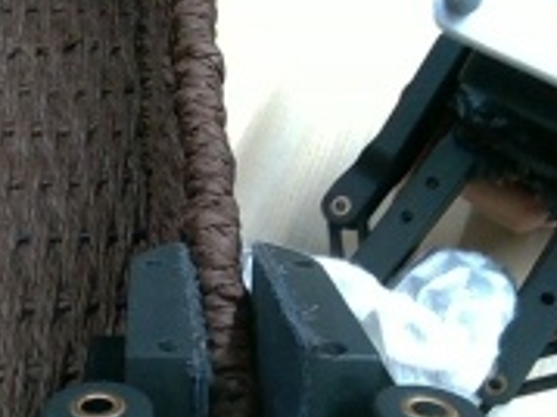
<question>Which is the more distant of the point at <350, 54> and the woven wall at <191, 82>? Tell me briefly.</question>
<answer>The point at <350, 54> sits farther back.</answer>
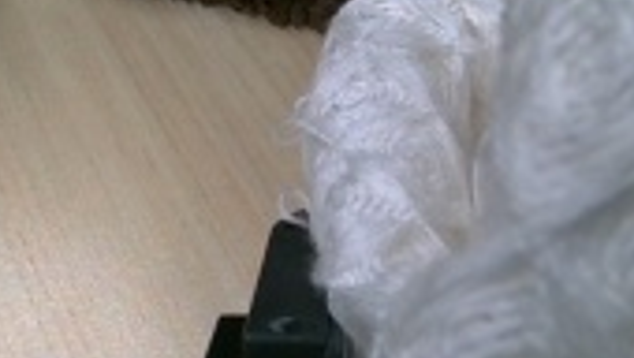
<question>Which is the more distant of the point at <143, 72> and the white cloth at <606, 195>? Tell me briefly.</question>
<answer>The point at <143, 72> sits farther back.</answer>
